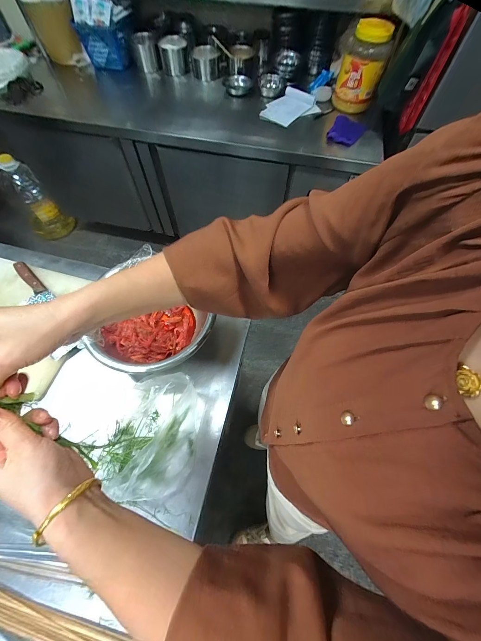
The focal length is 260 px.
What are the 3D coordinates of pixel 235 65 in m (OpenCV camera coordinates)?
(-0.025, -1.216, 1.245)

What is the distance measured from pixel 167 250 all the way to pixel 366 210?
211mm

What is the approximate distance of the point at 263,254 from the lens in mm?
300

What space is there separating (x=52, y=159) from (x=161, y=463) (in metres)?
1.629

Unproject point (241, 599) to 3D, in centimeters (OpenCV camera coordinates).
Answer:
(0.1, 22.3, 20.8)

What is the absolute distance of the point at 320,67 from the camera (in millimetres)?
1364

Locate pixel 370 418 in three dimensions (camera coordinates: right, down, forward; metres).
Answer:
(0.105, 0.080, 0.211)

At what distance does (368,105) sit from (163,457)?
1546 mm

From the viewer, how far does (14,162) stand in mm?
1434

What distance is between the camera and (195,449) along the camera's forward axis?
0.528 meters

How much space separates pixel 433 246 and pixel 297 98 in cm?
139.4

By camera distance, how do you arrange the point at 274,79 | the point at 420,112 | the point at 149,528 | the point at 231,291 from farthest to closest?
the point at 274,79
the point at 420,112
the point at 231,291
the point at 149,528

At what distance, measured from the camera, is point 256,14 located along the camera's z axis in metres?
1.241

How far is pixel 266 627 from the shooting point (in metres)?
0.197

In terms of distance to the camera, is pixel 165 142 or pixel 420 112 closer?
pixel 420 112

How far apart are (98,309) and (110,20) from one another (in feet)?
5.420

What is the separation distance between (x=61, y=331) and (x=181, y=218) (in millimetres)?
1369

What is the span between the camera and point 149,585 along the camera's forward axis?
0.206 metres

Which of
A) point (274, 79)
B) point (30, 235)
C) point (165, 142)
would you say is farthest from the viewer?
point (30, 235)

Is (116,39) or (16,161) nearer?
(116,39)

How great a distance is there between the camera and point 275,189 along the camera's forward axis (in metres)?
1.159

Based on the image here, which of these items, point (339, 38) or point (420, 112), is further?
point (339, 38)

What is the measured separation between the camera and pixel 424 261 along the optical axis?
0.193 meters
